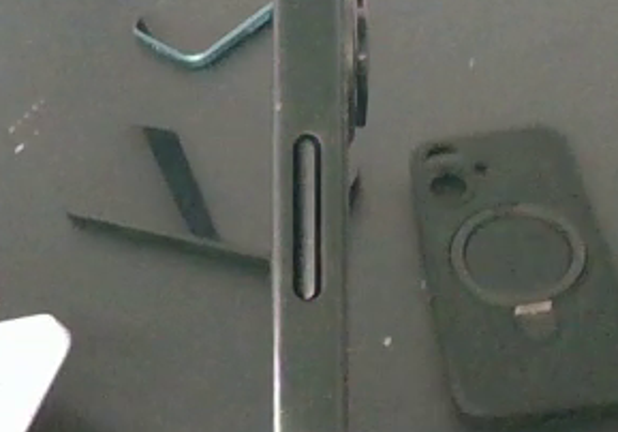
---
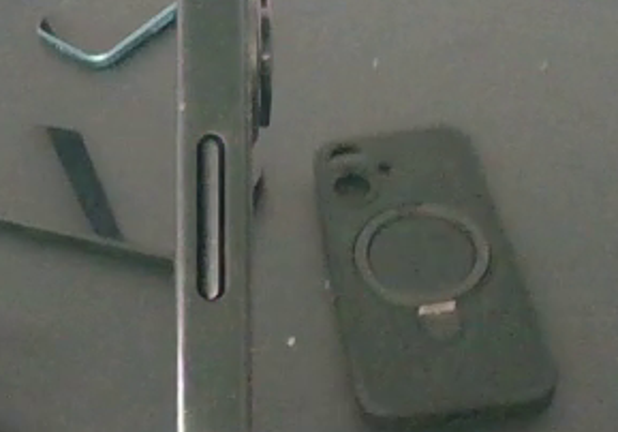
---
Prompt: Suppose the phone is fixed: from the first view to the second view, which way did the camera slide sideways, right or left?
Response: Right

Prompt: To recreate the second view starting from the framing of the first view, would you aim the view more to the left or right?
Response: Right

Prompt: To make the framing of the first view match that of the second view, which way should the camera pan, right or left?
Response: Right

